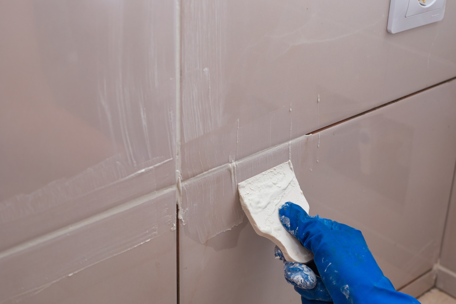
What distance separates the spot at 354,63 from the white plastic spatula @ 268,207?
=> Close to 7.4 inches.
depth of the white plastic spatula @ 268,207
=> Approximately 24.6 inches.
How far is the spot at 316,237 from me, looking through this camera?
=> It's 24.0 inches away.
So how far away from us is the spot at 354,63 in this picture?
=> Around 25.9 inches.
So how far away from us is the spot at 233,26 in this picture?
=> Estimated at 21.9 inches.
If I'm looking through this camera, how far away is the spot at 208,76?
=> That's 22.0 inches.
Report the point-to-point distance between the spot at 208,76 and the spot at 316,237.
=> About 7.9 inches, straight-line.
